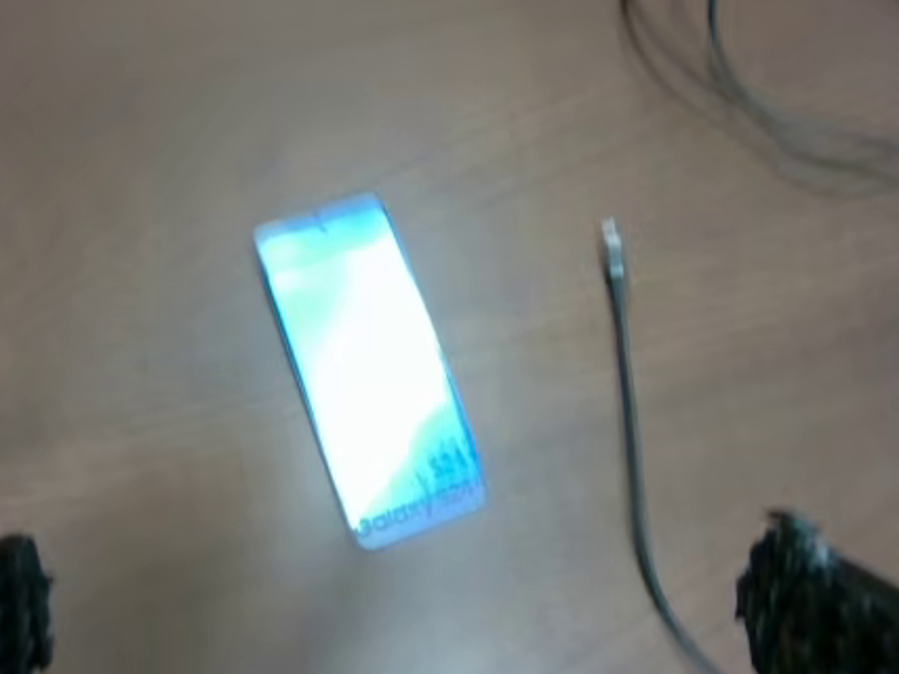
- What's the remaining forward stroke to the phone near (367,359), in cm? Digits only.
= 24.9
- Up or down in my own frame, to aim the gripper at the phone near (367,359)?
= down
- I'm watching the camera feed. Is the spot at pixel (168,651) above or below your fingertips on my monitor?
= below
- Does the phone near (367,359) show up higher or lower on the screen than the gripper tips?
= higher
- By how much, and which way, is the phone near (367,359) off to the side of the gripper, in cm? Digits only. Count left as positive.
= 0.5
